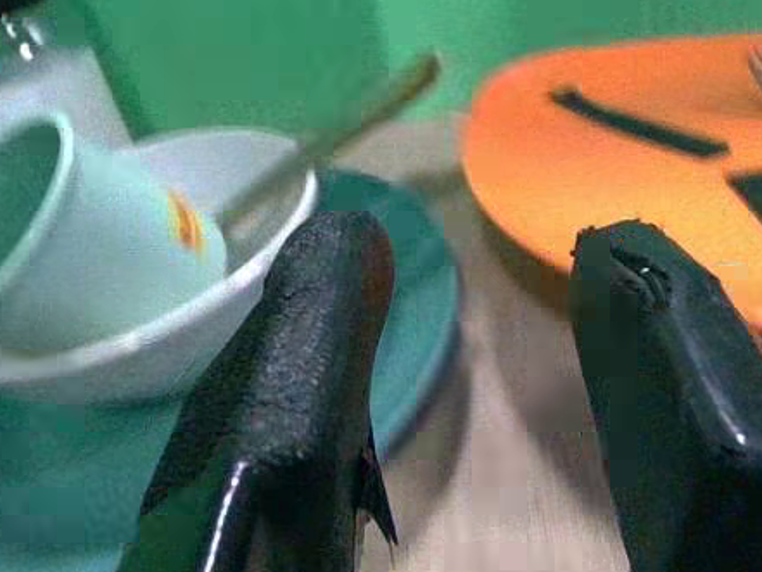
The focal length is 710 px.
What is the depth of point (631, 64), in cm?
34.3
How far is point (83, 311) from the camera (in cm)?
20.8
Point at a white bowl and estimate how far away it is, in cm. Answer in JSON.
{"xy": [152, 360], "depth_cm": 21.7}
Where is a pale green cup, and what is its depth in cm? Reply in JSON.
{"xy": [54, 247], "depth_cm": 19.7}
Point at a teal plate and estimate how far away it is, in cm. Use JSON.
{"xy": [7, 498], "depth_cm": 23.3}
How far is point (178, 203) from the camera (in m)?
0.24
